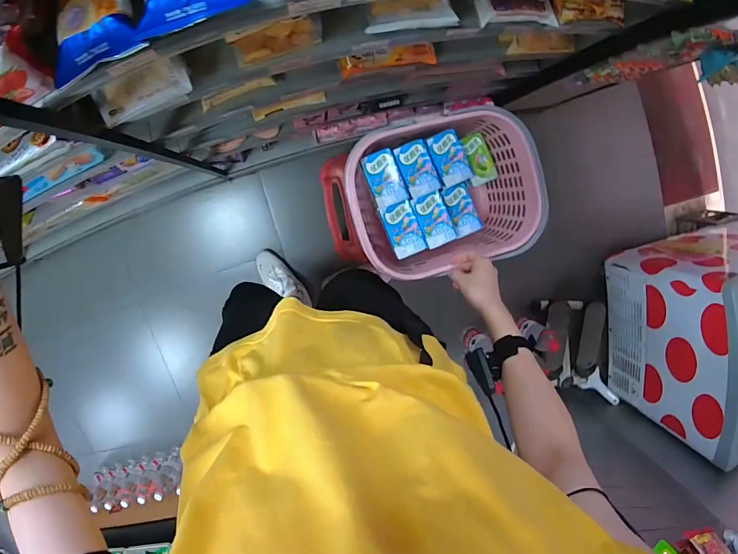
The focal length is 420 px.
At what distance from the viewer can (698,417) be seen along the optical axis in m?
1.132

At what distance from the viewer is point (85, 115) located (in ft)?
1.528

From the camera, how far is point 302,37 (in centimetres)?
48.0

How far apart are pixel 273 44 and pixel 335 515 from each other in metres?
0.535

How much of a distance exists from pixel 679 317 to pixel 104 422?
2.432 meters

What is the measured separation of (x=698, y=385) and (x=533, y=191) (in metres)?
1.075

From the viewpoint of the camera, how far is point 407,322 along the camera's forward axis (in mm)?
575

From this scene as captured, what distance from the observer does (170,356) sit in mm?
1542

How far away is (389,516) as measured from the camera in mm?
230

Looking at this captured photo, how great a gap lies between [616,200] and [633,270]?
0.413 metres

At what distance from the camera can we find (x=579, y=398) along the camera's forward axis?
6.118 feet

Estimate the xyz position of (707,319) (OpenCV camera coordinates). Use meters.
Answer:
(1.172, 0.119, 1.062)

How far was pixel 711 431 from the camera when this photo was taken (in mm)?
1040

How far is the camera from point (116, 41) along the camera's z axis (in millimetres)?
297

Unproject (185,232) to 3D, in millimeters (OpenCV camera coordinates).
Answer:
(-698, -178, 1472)

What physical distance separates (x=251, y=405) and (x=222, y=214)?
4.047 feet

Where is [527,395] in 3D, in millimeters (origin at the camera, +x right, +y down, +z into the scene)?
(216, 156, 516)
